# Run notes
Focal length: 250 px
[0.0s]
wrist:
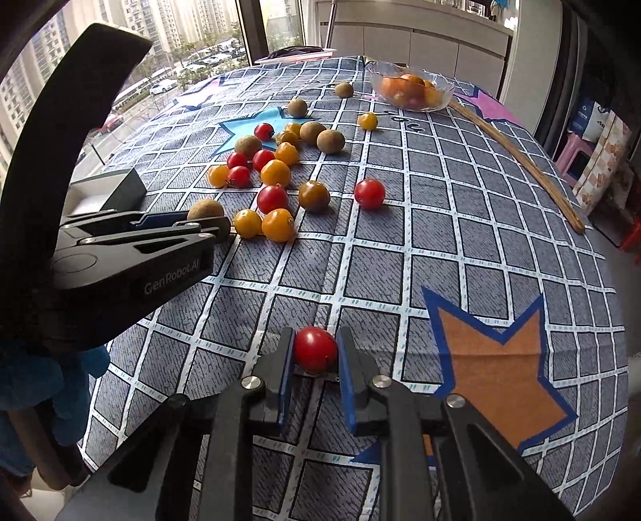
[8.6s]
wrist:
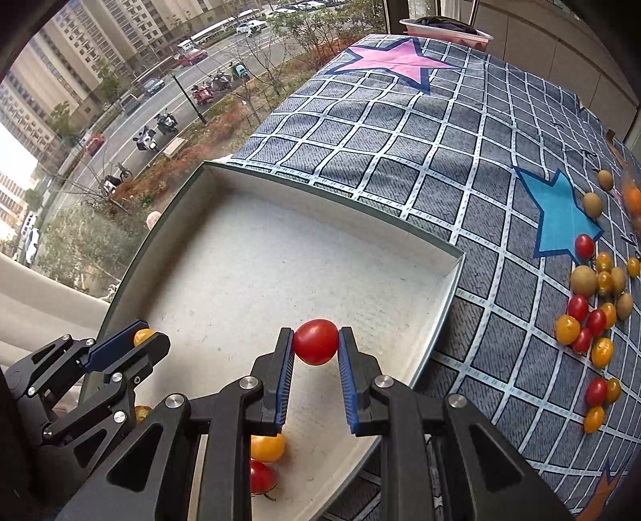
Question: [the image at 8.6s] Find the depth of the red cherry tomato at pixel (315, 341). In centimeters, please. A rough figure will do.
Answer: 11 cm

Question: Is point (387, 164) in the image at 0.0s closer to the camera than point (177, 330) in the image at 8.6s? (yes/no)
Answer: no

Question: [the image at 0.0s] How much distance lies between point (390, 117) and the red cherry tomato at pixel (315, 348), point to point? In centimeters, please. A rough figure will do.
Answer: 28 cm

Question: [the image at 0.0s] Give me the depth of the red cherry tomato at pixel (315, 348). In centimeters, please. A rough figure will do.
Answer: 11 cm

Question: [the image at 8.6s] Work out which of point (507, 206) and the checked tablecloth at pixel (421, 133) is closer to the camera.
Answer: point (507, 206)

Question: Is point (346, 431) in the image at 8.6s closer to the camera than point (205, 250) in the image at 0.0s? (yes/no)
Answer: no

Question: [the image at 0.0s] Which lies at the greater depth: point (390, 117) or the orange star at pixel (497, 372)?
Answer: point (390, 117)

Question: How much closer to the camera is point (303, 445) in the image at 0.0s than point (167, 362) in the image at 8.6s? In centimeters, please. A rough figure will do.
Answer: 6 cm

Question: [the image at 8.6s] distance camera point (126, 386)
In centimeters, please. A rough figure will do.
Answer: 9 cm

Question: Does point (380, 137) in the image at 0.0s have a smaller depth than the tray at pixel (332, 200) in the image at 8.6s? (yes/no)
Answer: no

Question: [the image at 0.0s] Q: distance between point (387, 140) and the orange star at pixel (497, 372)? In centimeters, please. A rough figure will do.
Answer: 23 cm

